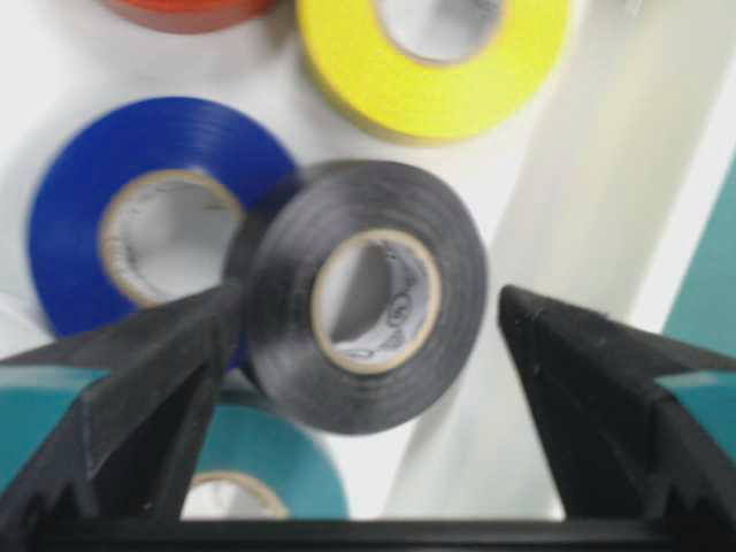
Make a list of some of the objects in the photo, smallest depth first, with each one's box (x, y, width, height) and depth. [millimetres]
blue electrical tape roll: [29, 98, 265, 238]; 190 mm
black electrical tape roll: [225, 161, 261, 273]; 193 mm
yellow electrical tape roll: [298, 0, 270, 140]; 195 mm
blue electrical tape roll: [183, 405, 165, 114]; 195 mm

